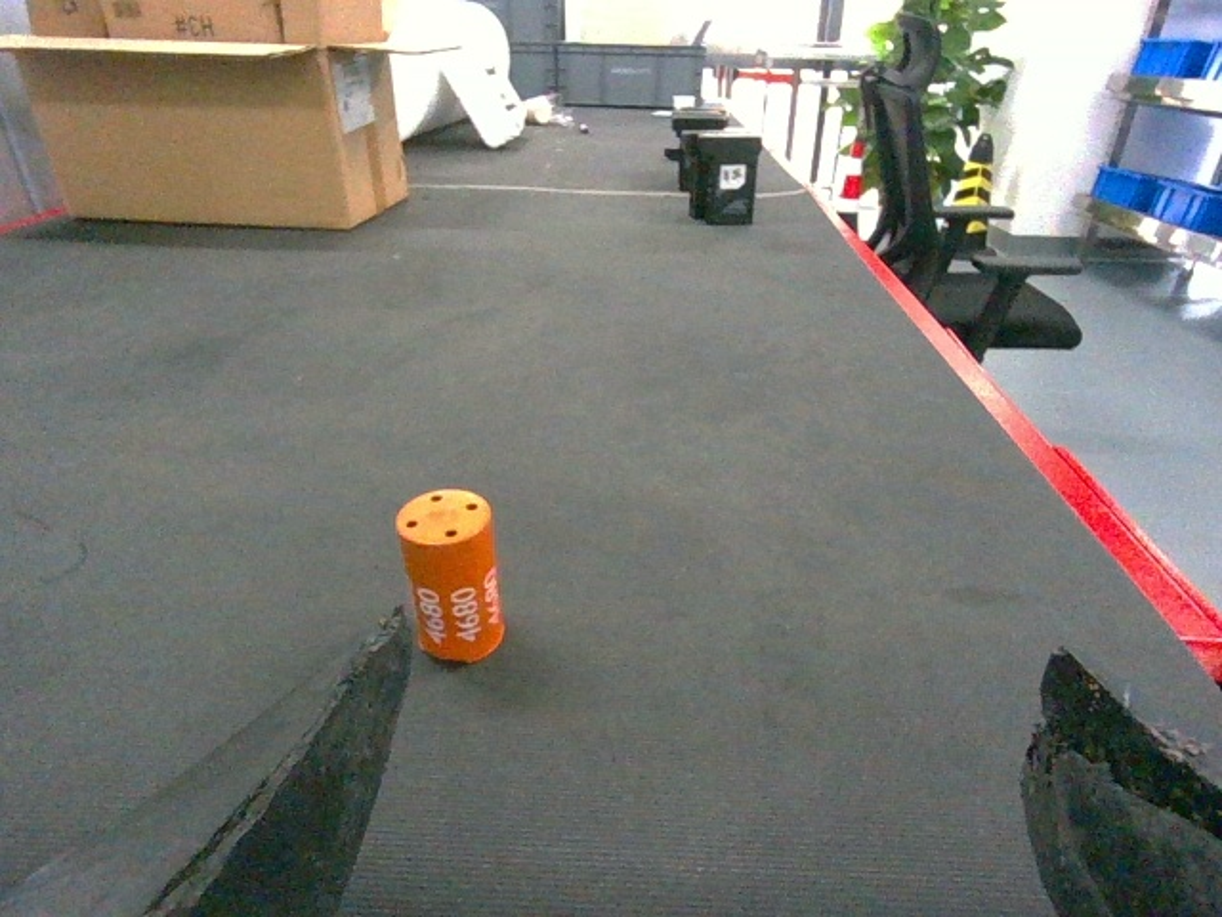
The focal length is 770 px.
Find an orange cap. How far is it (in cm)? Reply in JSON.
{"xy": [447, 543], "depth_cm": 34.8}
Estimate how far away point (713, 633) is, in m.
0.42
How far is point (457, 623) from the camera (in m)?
0.37
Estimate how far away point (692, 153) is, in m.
1.20
